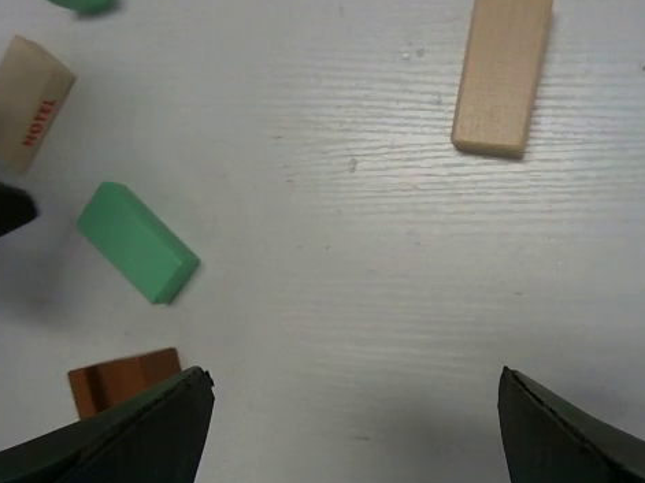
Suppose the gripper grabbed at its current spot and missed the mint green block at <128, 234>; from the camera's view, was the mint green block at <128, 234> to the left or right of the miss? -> left
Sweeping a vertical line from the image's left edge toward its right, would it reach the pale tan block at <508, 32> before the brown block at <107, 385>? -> no
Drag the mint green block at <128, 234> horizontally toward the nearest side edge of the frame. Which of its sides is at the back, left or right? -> right
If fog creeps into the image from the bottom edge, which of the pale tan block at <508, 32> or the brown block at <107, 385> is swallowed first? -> the brown block
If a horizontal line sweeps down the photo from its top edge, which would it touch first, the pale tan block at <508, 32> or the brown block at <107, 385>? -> the pale tan block
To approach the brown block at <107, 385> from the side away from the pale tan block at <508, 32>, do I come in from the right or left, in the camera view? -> left
